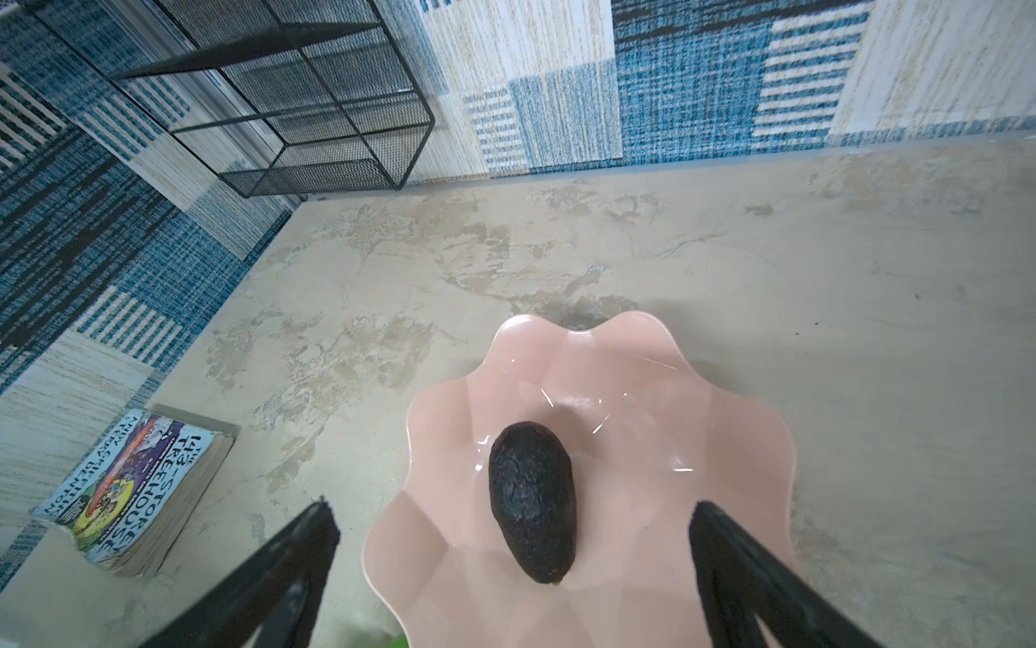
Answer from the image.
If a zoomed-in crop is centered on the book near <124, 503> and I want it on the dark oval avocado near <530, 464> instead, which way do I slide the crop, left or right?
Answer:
right
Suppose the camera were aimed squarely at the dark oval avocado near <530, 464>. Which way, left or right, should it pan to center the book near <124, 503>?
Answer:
left
